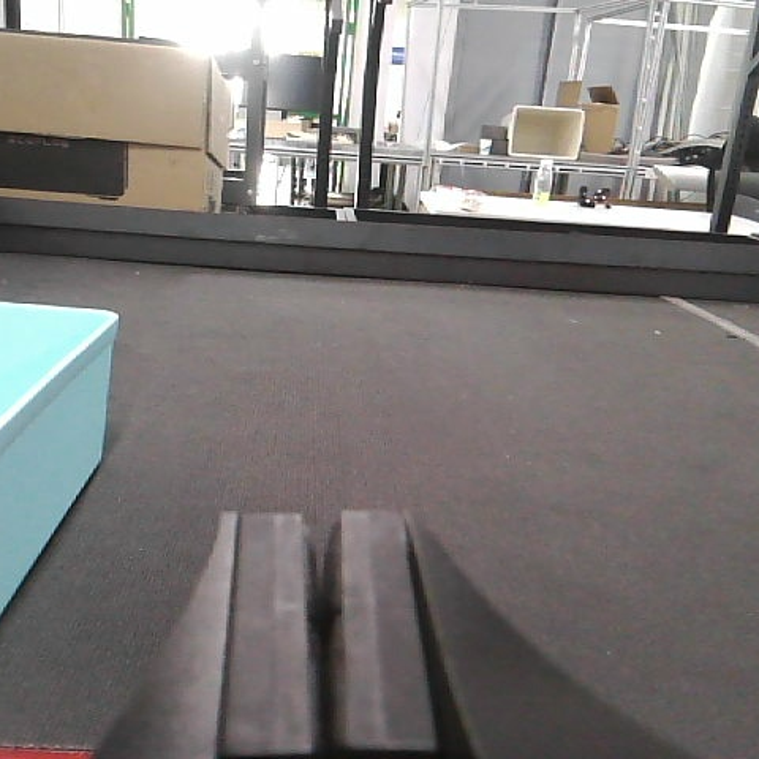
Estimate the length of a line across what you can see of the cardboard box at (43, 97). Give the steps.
Physical size ~ 20.7 cm
Endpoints: (36, 197), (49, 34)
Size in pixels = sqrt((49 - 36)**2 + (197 - 34)**2) = 164 px
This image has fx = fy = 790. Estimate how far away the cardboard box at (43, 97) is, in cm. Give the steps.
Distance from the camera = focal length * physical size / size in pixels = 790 * 20.7 / 164 = 99.7 cm
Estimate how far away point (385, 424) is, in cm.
62.8
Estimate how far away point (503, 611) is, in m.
0.394
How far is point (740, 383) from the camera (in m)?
0.776
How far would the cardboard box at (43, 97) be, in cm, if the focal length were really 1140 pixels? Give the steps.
Distance from the camera = focal length * physical size / size in pixels = 1140 * 20.7 / 164 = 143.9 cm
